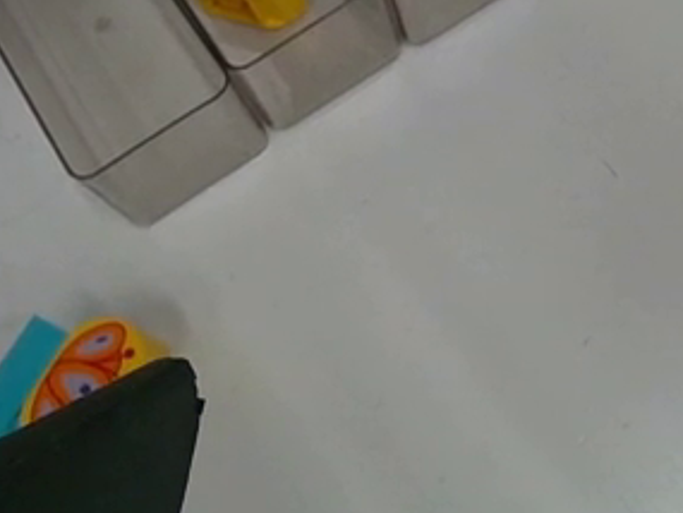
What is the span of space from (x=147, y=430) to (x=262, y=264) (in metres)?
0.312

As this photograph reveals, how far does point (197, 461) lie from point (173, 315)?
6.8cm

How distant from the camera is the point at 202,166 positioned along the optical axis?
446 millimetres

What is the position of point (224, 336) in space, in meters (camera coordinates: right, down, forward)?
(-0.051, 0.036, 0.439)

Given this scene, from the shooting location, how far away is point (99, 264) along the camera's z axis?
1.525 feet

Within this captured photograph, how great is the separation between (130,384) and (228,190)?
1.092 ft

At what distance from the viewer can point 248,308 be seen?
17.36 inches

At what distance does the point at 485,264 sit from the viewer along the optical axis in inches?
16.60

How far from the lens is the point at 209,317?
1.457 ft

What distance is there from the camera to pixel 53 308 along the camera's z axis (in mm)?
463

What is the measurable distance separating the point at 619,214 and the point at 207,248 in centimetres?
19.0

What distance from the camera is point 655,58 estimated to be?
17.10 inches

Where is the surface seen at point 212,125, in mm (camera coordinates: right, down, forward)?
(-54, -57, 425)

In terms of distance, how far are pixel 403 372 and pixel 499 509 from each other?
0.071 m

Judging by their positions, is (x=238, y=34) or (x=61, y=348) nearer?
(x=61, y=348)

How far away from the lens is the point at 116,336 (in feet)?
1.366

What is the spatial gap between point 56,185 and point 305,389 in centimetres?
16.3

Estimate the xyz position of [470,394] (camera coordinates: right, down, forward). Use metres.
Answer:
(0.056, 0.059, 0.405)

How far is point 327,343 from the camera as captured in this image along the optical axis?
427 millimetres

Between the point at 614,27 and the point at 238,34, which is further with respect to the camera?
the point at 238,34
